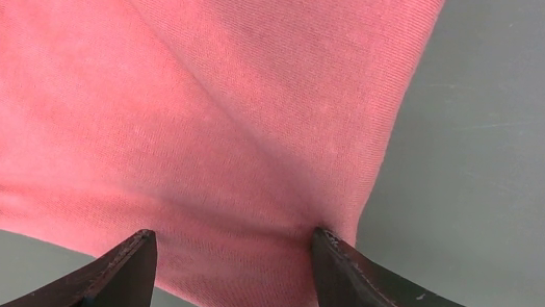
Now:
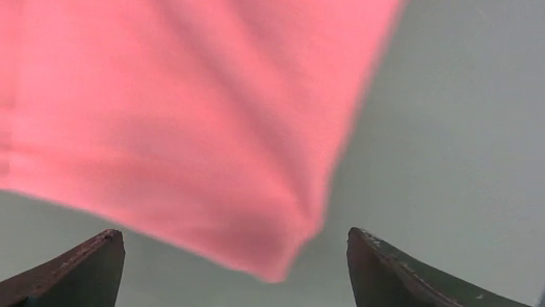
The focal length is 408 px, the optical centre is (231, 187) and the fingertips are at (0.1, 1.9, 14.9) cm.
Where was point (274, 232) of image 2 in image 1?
[286, 286]
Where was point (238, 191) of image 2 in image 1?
[243, 235]
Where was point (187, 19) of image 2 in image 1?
[167, 34]
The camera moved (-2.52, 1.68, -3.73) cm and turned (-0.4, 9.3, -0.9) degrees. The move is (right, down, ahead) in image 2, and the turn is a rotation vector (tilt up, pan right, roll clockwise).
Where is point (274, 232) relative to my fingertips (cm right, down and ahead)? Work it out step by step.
Match in image 1: (286, 286)
Lens distortion: small
Corrected for the turn = (286, 286) rotated by (0.4, -9.3, 0.9) degrees = (218, 283)
Shift in x = 218 - 274 = -56 px
Pixels from centre = 218 - 231 = -13 px
Depth = (focal length * move right - pixels from centre * move ahead) / shift = (408 * (-2.52) - (-13) * (-3.73)) / (-56) = (-1028.16 - 48.49) / (-56) = -1076.65 / (-56) = 19.2 cm
Right of the camera = (x - centre x) * depth / focal length = (274 - 231) * 19.2 / 408 = 2.0 cm
Down from the camera = (y - centre y) * depth / focal length = (232 - 187) * 19.2 / 408 = 2.1 cm
Offset = (right, down, depth) - fingertips = (2.0, 2.1, 19.2) - (0.1, 1.9, 14.9) = (1.9, 0.2, 4.3) cm
Would closing now pinch that exact spot? no
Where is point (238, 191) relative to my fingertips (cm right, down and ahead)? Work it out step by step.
Match in image 1: (243, 235)
Lens distortion: small
Corrected for the turn = (243, 235) rotated by (0.4, -9.3, 0.9) degrees = (176, 232)
Shift in x = 176 - 238 = -62 px
Pixels from centre = 176 - 231 = -55 px
Depth = (focal length * move right - pixels from centre * move ahead) / shift = (408 * (-2.52) - (-55) * (-3.73)) / (-62) = (-1028.16 - 205.15) / (-62) = -1233.31 / (-62) = 19.9 cm
Right of the camera = (x - centre x) * depth / focal length = (238 - 231) * 19.9 / 408 = 0.3 cm
Down from the camera = (y - centre y) * depth / focal length = (191 - 187) * 19.9 / 408 = 0.2 cm
Offset = (right, down, depth) - fingertips = (0.3, 0.2, 19.9) - (0.1, 1.9, 14.9) = (0.2, -1.7, 5.0) cm
Would closing now pinch that exact spot? no
